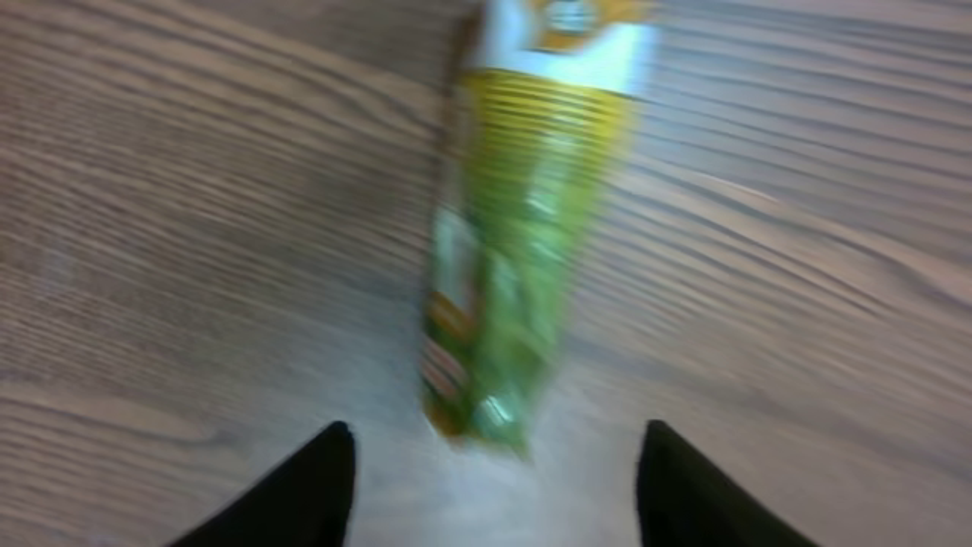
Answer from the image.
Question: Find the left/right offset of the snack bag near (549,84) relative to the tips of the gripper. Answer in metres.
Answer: Right 0.015 m.

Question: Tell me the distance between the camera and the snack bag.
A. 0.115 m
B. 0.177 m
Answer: A. 0.115 m

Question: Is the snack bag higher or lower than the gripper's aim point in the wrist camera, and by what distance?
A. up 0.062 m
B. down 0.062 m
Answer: A. up 0.062 m

